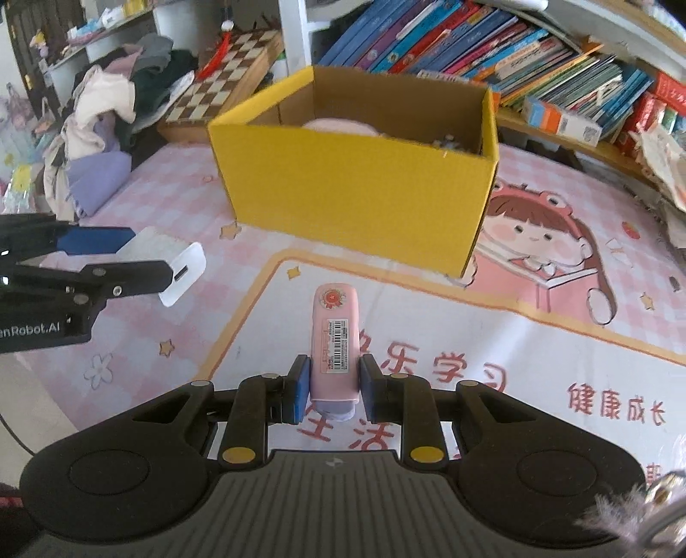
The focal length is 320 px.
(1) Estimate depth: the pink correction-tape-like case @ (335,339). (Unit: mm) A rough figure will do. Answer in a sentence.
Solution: The distance from the camera to the pink correction-tape-like case @ (335,339) comes out to 151 millimetres.
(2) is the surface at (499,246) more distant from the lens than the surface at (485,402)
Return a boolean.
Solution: true
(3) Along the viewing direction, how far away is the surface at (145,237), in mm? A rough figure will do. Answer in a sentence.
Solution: The camera is separated from the surface at (145,237) by 188 millimetres.
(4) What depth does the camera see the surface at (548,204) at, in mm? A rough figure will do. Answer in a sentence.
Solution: The depth of the surface at (548,204) is 334 millimetres.
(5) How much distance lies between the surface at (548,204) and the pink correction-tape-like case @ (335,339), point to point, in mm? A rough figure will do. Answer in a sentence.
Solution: A string stretched from the surface at (548,204) to the pink correction-tape-like case @ (335,339) would measure 356 millimetres.
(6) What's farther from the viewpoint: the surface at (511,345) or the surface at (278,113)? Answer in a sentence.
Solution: Comparing the surface at (278,113) and the surface at (511,345), the more distant object is the surface at (278,113).
